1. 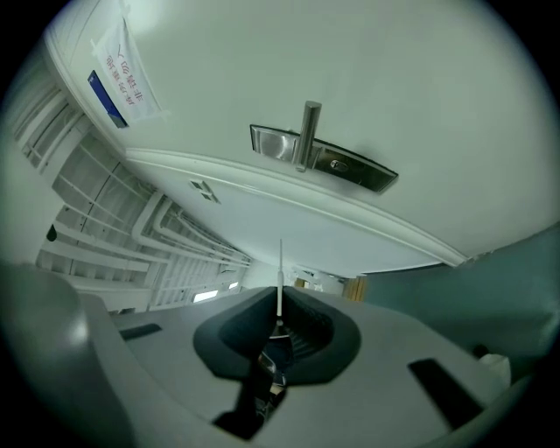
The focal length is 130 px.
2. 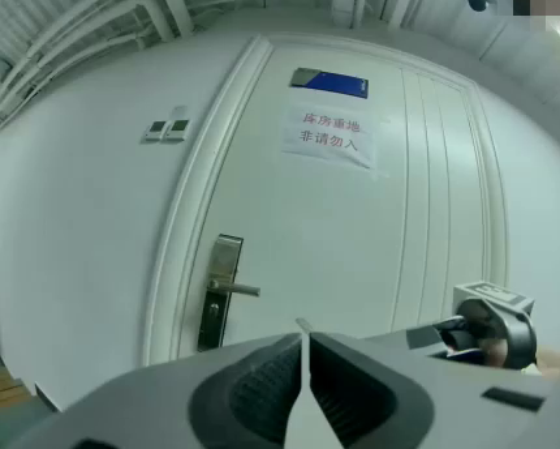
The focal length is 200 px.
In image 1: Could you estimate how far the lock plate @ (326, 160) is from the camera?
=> 260 millimetres
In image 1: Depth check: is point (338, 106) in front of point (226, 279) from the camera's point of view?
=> yes
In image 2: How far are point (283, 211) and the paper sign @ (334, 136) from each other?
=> 295 millimetres
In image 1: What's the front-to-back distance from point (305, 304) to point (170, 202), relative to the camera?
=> 1023 millimetres
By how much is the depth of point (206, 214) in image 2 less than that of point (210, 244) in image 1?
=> 1677 millimetres
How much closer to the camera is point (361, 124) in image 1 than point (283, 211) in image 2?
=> 366 millimetres
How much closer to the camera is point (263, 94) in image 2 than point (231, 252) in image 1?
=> 2390 millimetres
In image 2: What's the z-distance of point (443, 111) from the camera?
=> 573 millimetres
